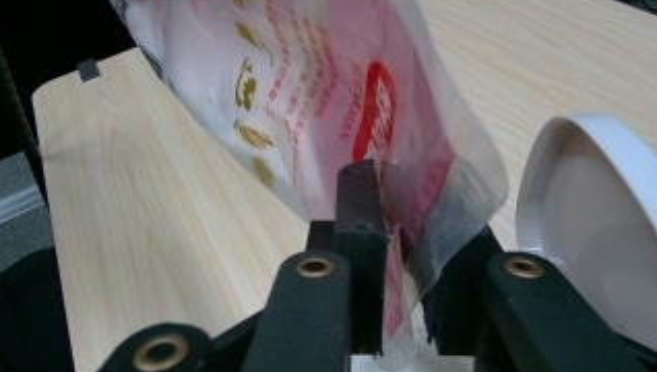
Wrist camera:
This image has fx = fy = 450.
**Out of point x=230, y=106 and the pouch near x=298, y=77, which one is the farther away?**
Point x=230, y=106.

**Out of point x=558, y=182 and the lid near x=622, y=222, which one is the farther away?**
Point x=558, y=182.

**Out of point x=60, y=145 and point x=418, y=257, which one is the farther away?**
Point x=60, y=145.

